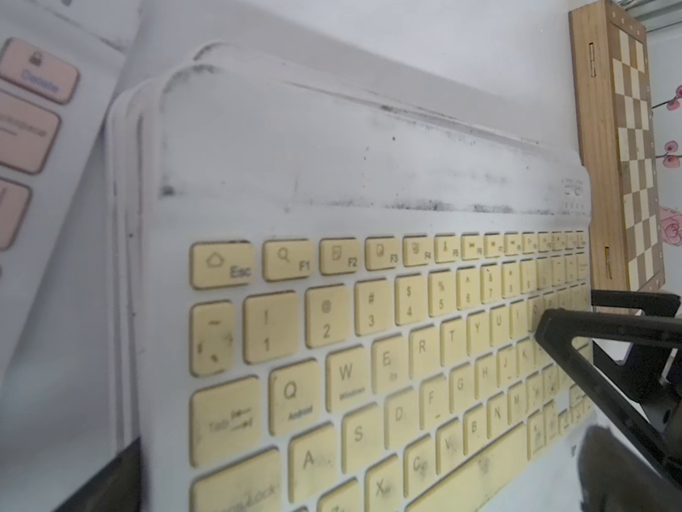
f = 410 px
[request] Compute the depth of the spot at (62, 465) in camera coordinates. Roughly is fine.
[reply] About 11cm.
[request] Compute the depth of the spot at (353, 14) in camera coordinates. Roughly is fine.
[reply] About 16cm.
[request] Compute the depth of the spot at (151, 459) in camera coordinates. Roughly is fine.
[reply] About 9cm.
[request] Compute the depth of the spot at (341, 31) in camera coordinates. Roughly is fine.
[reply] About 16cm.
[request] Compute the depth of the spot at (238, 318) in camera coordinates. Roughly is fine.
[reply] About 9cm.
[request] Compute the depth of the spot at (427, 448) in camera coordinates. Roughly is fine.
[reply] About 13cm.
